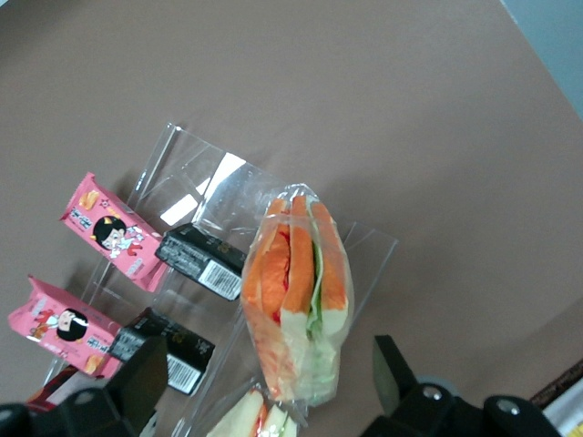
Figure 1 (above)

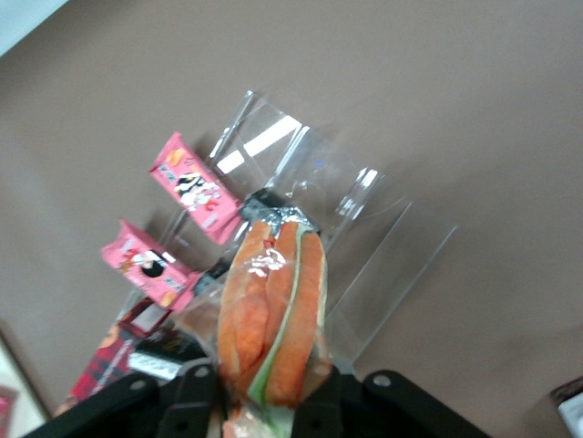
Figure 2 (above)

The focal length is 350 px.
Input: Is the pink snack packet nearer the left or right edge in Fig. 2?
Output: Left
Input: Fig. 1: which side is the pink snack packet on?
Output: Left
